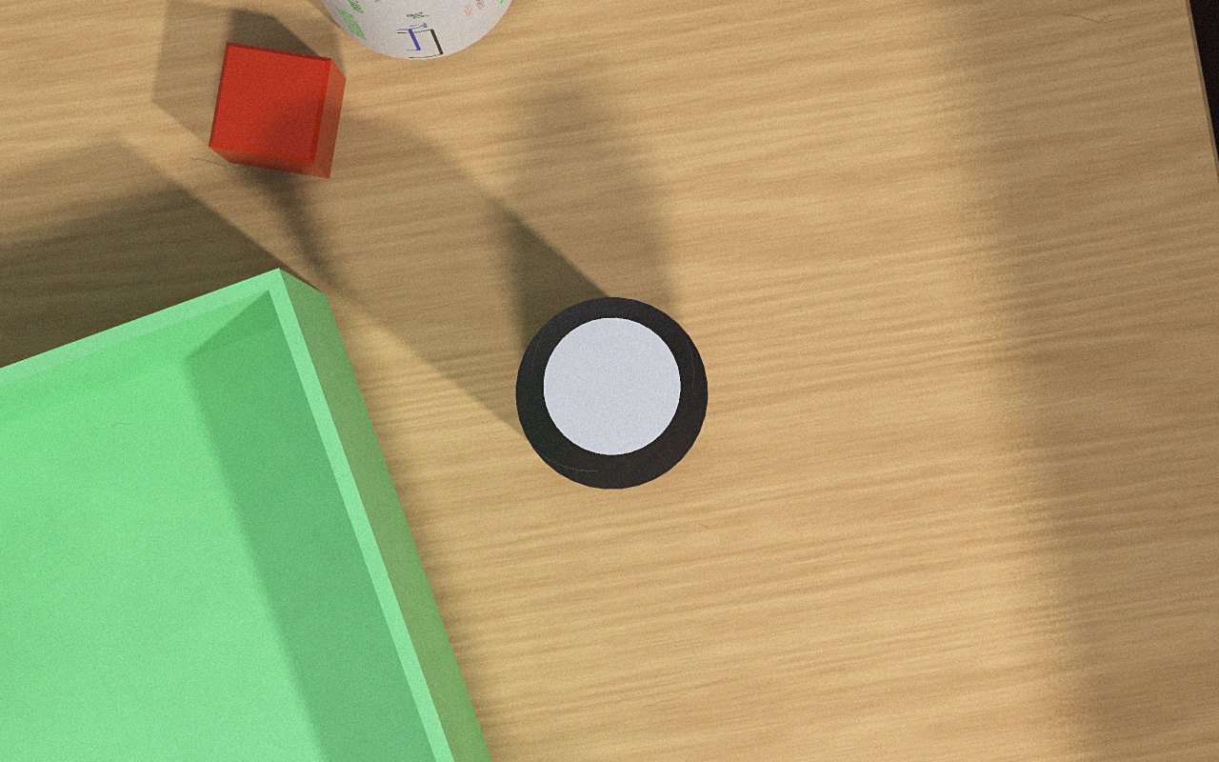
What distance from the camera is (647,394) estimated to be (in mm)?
390

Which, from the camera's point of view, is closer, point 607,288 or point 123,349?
point 123,349

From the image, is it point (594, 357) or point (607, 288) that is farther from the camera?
point (607, 288)

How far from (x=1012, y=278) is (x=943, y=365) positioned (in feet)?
0.108

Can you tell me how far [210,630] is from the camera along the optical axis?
0.518 m

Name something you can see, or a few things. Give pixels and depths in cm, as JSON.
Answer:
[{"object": "block", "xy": [277, 110], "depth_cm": 49.8}]

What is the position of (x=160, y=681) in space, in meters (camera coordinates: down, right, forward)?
(0.087, -0.130, 0.517)

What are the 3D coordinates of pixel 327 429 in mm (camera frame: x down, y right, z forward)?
(12, -71, 449)

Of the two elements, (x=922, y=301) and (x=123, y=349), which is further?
(x=922, y=301)

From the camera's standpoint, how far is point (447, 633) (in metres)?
0.521

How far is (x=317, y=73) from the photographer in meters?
0.498

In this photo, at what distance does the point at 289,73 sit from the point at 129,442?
0.386 feet

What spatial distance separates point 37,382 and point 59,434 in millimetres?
59

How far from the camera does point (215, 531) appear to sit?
1.704ft

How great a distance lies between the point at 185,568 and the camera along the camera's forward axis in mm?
519

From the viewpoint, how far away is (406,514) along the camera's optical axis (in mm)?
523

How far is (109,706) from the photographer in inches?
20.36

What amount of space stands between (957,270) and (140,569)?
25.5cm
